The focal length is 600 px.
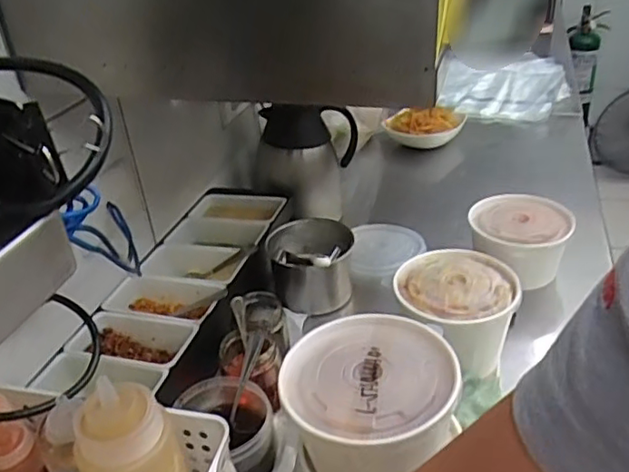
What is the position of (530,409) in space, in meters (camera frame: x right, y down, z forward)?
(0.086, 0.069, 0.242)

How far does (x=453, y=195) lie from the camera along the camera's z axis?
123.1 cm

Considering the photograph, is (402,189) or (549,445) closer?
(549,445)

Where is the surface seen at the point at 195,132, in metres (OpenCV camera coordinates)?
(-0.198, -0.172, 0.988)

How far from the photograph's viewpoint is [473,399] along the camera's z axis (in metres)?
0.627

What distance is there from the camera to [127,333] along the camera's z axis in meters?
0.702

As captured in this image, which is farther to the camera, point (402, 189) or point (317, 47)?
point (402, 189)

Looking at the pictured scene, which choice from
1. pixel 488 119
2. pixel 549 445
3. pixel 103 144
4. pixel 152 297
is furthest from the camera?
pixel 488 119

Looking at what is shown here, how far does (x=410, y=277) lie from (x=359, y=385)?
0.859 ft

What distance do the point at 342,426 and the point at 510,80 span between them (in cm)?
115.7

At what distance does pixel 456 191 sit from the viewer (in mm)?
1225

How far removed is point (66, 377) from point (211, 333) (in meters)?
0.170

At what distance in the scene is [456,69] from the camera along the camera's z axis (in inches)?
57.07

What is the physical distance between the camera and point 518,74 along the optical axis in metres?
1.401

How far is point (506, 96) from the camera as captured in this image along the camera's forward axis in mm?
1352

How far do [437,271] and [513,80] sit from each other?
853 millimetres

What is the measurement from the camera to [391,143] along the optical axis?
1.256m

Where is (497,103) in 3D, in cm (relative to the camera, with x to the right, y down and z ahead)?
(40.4, -29.2, 133.9)

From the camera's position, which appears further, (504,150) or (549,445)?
(504,150)

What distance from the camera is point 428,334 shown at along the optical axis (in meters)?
0.493

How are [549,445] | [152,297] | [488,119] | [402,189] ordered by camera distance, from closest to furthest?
1. [549,445]
2. [152,297]
3. [402,189]
4. [488,119]

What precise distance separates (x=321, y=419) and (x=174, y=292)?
1.220ft

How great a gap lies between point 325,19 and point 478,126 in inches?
35.04
